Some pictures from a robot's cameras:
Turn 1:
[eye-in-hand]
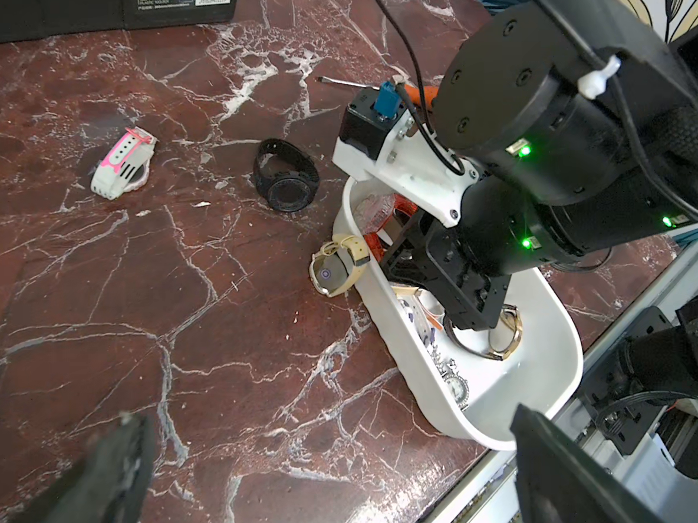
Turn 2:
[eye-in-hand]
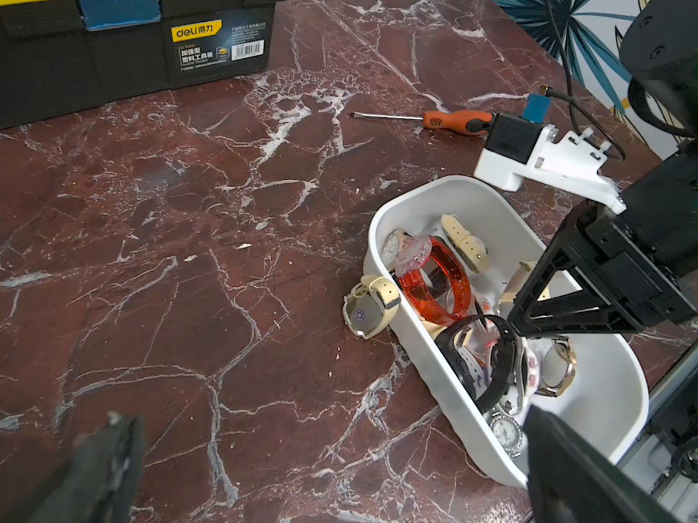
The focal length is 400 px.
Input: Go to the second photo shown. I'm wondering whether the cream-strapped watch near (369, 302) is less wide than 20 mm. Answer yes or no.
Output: no
